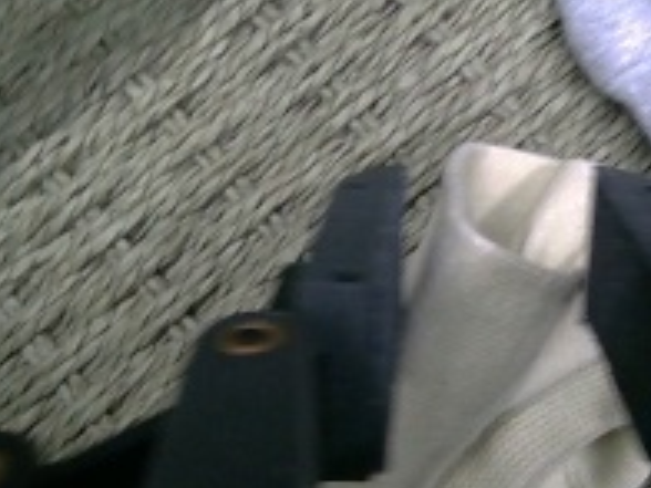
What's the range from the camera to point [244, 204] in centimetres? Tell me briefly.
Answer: Roughly 15.7 cm.
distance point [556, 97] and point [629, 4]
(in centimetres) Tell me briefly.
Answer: About 2.5 cm, straight-line.
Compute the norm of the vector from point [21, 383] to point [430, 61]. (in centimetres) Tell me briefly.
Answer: About 10.8 cm, straight-line.
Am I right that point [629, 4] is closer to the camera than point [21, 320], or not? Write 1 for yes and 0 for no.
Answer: 1
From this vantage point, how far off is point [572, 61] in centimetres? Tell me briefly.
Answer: Depth: 14.9 cm.
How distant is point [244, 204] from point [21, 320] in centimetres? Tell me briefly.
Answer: Roughly 5.1 cm in a straight line.
